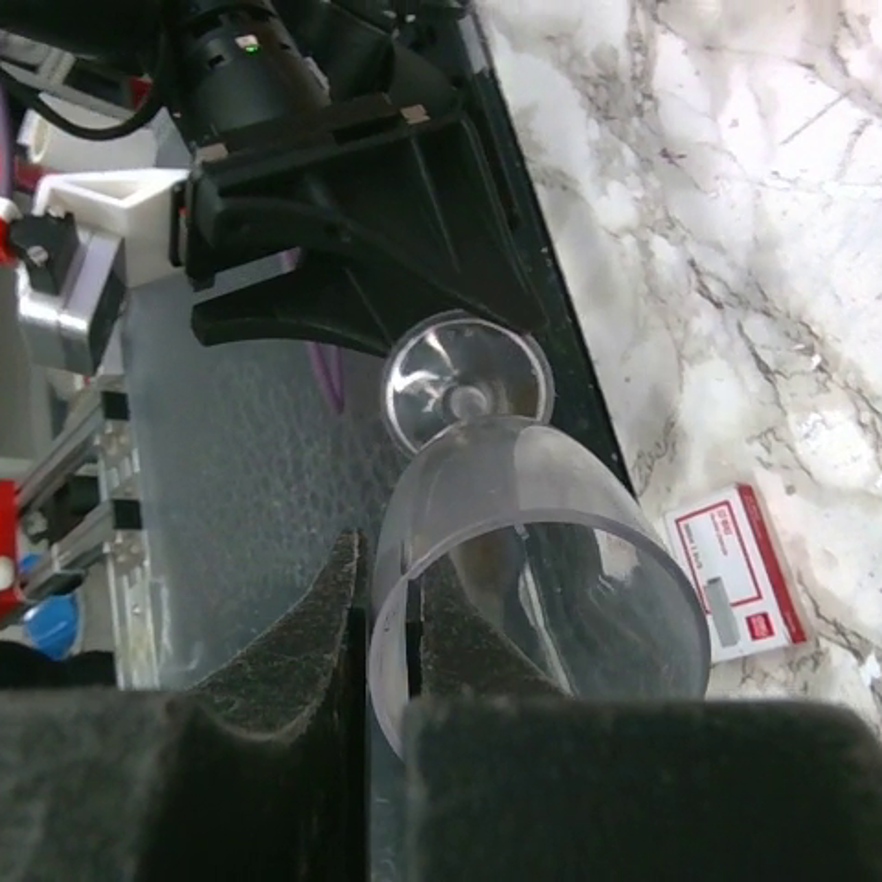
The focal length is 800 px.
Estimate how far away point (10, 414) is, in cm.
214.8
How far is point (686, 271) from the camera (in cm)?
37.5
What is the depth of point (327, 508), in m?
0.553
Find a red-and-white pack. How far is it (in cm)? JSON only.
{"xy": [717, 528], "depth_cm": 33.8}
